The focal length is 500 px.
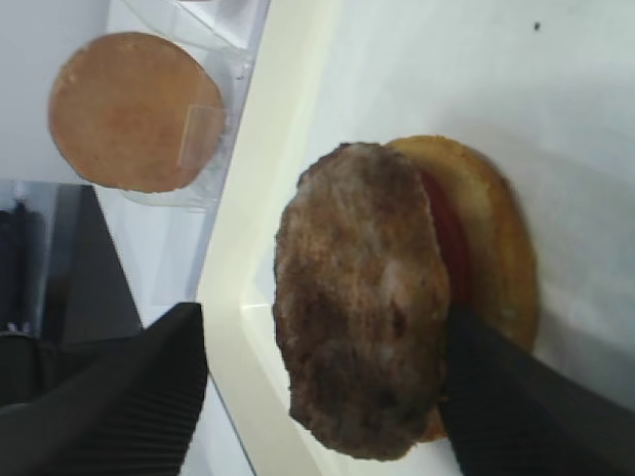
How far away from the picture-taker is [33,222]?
1195 mm

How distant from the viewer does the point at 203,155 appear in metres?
0.31

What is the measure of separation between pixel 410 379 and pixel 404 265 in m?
0.03

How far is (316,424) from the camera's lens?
0.454 feet

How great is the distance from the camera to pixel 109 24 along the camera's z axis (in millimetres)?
649

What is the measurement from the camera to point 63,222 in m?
0.89

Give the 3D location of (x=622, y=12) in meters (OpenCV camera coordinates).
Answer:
(0.077, -0.057, 0.125)

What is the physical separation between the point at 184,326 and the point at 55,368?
408 millimetres

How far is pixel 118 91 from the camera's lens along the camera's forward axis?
28.1 centimetres

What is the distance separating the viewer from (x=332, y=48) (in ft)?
0.74

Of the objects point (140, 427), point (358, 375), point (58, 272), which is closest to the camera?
point (140, 427)

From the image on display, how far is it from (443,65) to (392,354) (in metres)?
0.11

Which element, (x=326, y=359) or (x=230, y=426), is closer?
(x=326, y=359)

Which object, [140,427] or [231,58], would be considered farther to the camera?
[231,58]

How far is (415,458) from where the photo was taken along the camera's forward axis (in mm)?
181

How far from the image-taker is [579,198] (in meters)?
0.13

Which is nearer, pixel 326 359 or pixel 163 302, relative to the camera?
pixel 326 359

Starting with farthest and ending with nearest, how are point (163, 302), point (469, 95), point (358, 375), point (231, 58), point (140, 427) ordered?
point (163, 302) > point (231, 58) > point (469, 95) > point (358, 375) > point (140, 427)

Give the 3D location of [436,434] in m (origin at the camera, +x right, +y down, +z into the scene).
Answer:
(0.035, 0.058, 0.150)

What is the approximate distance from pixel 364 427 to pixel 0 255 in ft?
4.54

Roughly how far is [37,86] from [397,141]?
69.4cm

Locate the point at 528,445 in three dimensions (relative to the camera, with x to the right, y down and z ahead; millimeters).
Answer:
(30, 30, 73)

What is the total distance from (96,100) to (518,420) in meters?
0.27
